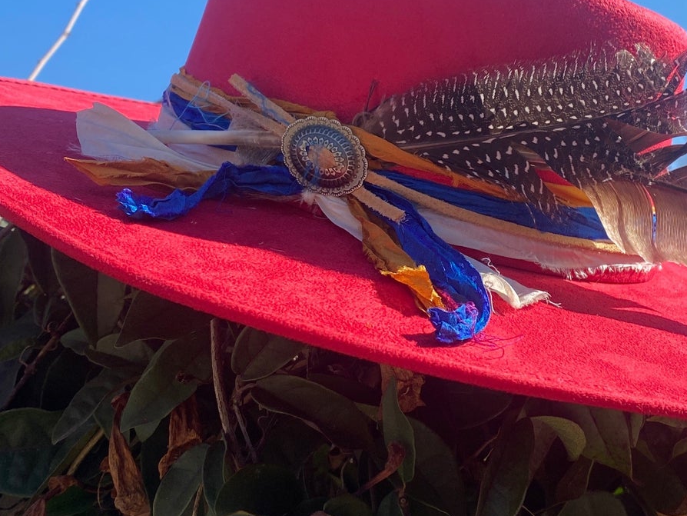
check: width of the hat band < 10 millimetres? Answer yes or no.
No
Looking at this photo, what's the depth of the hat band?
About 413 millimetres
How long does the hat band measure from end to end?
About 208 millimetres
Estimate, in the real 3D scene, the distance from the hat band at (351,195) to the flat hat crown at (390,11).
About 73 millimetres
